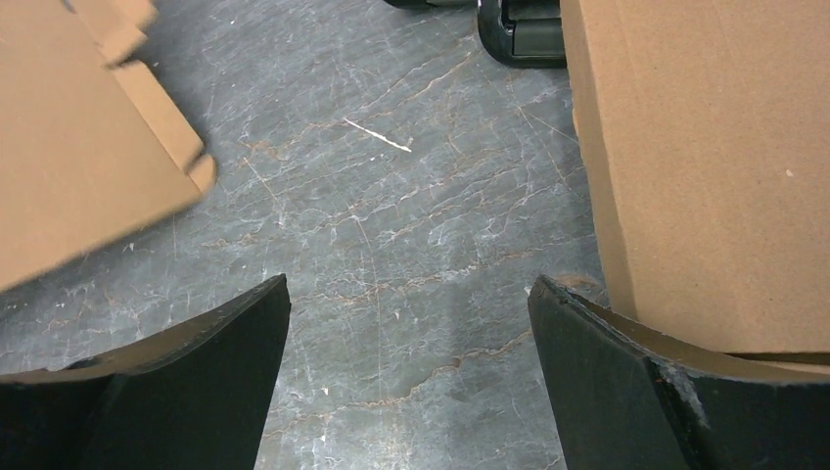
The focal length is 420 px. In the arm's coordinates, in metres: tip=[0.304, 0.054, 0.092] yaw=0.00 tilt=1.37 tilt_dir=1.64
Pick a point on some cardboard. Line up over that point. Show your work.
Cardboard: pixel (105, 165)
Where the gripper would land: (462, 337)
Error right in the image: about -0.267 m
Error up in the image: about 0.144 m
Image right, in the arm's axes = (cos(yaw), sin(yaw)) = (cos(0.00), sin(0.00)) = (1.000, 0.000)
Image up, in the arm's axes = (-sin(yaw), cos(yaw)) = (0.000, 1.000)
Move = error right * image right + error up * image up = -0.267 * (1.000, 0.000) + 0.144 * (0.000, 1.000) = (-0.267, 0.144) m
Goal = tip + move = (0.304, 0.054) + (-0.267, 0.144) = (0.037, 0.198) m
Distance to move = sqrt((-0.267)^2 + 0.144^2) = 0.303 m
Lined up before the move (within 0.02 m)? 0.303 >= 0.02, so no
